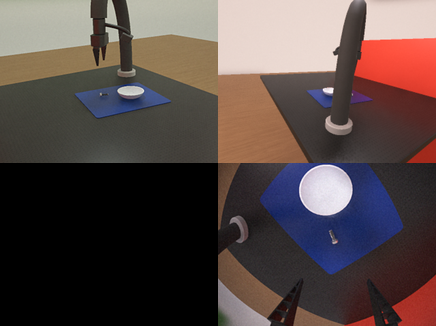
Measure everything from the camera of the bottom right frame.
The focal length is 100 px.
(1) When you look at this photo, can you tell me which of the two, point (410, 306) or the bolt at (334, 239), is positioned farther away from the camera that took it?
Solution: point (410, 306)
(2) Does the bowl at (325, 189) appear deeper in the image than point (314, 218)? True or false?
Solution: false
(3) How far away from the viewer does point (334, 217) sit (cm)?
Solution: 22.0 cm
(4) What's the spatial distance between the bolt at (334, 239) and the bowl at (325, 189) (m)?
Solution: 0.112 m
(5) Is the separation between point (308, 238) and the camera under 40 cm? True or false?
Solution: true
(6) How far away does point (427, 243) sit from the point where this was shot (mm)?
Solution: 222 mm
